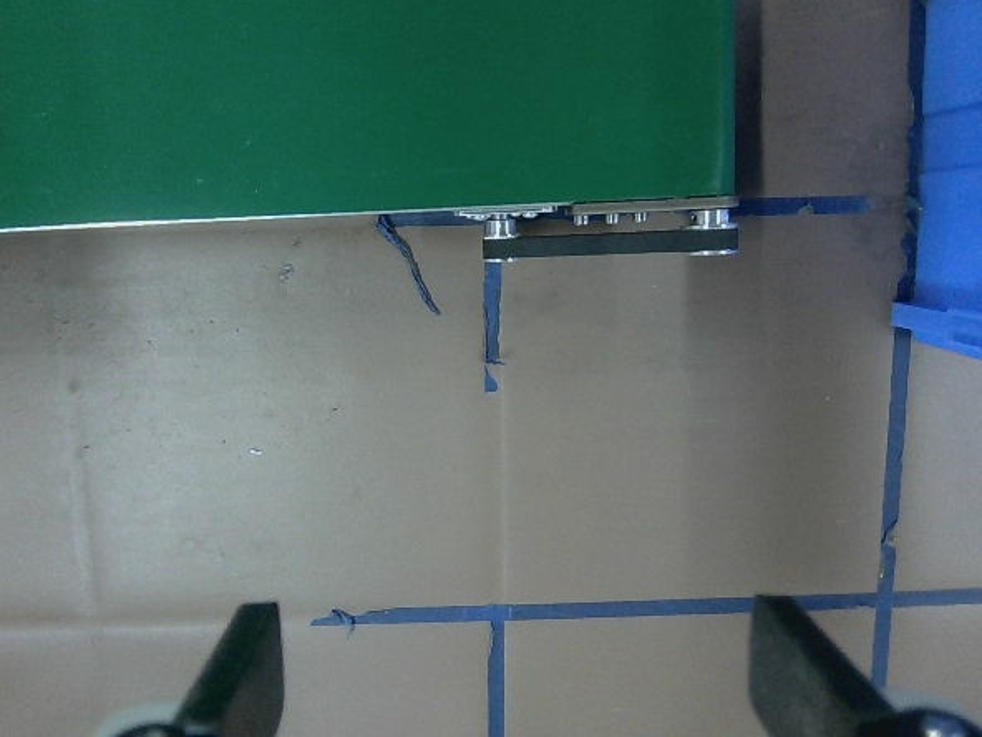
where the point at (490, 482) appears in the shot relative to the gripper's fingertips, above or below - Above.
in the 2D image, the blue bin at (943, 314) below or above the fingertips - Above.
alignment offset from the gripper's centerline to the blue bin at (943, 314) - Right 9.3 inches / up 1.9 inches.
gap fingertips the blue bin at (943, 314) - 13.2 inches.
